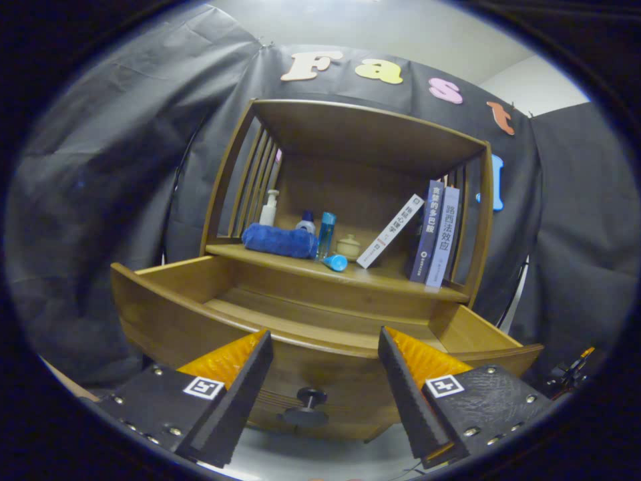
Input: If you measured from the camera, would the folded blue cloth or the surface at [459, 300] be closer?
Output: The surface at [459, 300]
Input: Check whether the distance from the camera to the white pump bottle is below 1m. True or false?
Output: True
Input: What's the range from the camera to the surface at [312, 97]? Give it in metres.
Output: 0.765m
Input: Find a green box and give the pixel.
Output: No green box in this image
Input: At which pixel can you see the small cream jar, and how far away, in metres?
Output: [349, 247], 0.598m
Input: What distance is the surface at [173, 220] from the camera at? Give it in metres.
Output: 0.655m
